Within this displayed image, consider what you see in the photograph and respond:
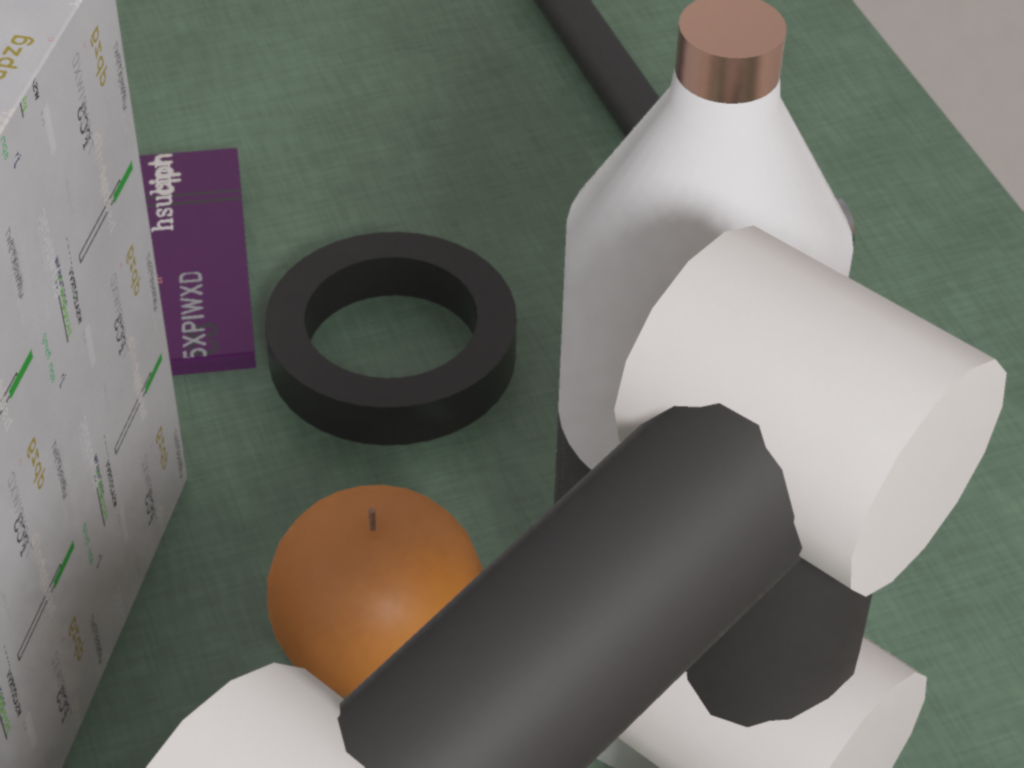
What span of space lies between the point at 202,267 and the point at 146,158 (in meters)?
0.085

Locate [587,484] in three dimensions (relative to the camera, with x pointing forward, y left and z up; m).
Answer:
(0.505, -0.019, -0.025)

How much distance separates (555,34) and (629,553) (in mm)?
642

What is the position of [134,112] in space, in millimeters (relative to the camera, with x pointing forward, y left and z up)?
(1037, 190, 137)

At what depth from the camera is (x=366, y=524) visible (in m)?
0.753

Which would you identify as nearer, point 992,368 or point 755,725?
point 992,368

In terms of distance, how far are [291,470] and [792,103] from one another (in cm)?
34.6

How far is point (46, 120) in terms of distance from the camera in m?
0.649

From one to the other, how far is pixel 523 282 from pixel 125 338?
0.811ft

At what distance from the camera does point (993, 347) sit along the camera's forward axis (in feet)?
3.049

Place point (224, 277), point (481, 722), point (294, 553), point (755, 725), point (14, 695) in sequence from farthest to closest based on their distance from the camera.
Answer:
1. point (224, 277)
2. point (294, 553)
3. point (14, 695)
4. point (755, 725)
5. point (481, 722)

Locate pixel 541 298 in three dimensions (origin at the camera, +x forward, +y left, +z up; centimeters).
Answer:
(94.7, -1.4, 3.9)

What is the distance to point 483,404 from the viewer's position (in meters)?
0.890

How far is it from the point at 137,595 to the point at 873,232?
392 mm

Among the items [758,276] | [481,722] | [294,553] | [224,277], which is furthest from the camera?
[224,277]

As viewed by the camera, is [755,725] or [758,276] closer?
[758,276]

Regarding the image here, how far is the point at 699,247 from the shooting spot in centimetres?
59.3

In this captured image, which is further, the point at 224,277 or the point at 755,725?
the point at 224,277

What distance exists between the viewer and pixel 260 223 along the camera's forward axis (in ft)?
3.216

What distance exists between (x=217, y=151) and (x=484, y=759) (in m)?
0.582

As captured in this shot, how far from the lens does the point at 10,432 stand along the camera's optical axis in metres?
0.661

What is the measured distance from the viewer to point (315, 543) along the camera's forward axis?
0.752m

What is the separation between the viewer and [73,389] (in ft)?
2.338
